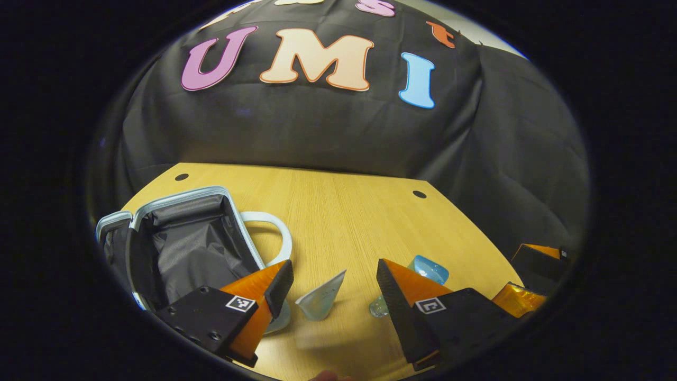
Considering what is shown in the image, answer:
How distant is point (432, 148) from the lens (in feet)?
2.011

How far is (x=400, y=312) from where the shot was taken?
0.070 m

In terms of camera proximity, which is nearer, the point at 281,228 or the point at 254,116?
the point at 281,228

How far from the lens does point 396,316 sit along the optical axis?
72 mm

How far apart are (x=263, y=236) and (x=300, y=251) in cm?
7.7

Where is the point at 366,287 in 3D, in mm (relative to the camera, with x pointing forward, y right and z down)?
(218, 42, 162)

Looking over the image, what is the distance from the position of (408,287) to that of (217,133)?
673mm

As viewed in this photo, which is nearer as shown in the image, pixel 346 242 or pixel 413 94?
pixel 346 242

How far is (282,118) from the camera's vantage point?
0.470 metres

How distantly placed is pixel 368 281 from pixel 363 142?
480mm

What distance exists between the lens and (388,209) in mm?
427

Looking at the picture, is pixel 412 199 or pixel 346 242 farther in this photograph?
pixel 412 199

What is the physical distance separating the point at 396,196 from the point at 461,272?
0.325 metres

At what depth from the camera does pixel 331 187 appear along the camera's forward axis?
49.6 cm

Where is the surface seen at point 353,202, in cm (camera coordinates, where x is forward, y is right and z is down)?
(43.6, 3.9, 2.8)

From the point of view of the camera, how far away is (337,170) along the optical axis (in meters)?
0.600

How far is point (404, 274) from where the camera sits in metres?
0.106
